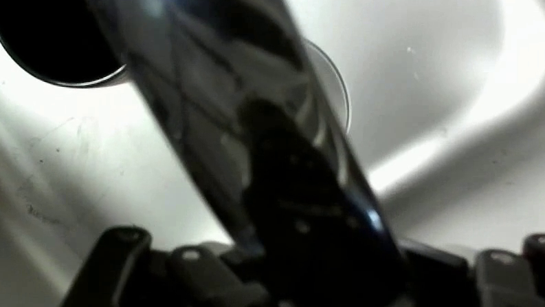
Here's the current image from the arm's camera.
Calculate the distance from point (365, 92) to point (450, 162). I need it in m. Answer in a sentence. -> The vector from point (365, 92) to point (450, 162) has a length of 0.075 meters.
Point (407, 122) is how far from the camera, in m? Answer in a sentence. -> From the lens, point (407, 122) is about 0.373 meters away.
Kindly provide the distance between point (387, 5) and point (537, 129). I need it in m. Answer in a sentence. -> Taking depth into account, point (387, 5) and point (537, 129) are 0.124 meters apart.
I want to know how far point (119, 109) is from the camera. I need it in m. Answer in a sentence. -> Point (119, 109) is at a depth of 0.370 meters.
How far are point (535, 203) and point (407, 122) from each other, in m? Answer in a sentence. -> The real-world distance between point (535, 203) and point (407, 122) is approximately 0.095 meters.
How far into the scene is point (387, 5), counting from the camera, in m? Answer in a sentence. -> From the lens, point (387, 5) is about 0.357 meters away.
Along the viewing direction, how far away is point (450, 162), in m? Answer in a sentence. -> Point (450, 162) lies at roughly 0.363 meters from the camera.
